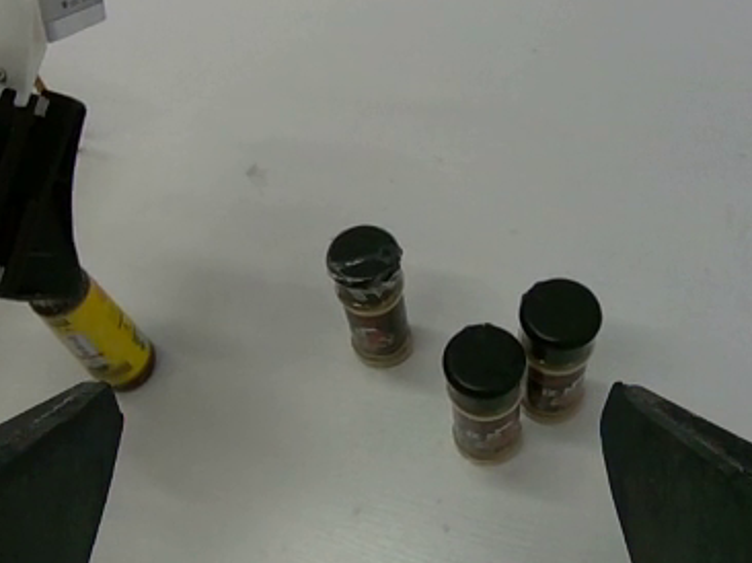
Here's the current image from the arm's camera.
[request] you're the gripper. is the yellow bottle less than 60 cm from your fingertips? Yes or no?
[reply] Yes
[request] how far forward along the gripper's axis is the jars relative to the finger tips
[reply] Roughly 20.7 cm.
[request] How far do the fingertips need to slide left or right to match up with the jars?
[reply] About 0.9 cm right.
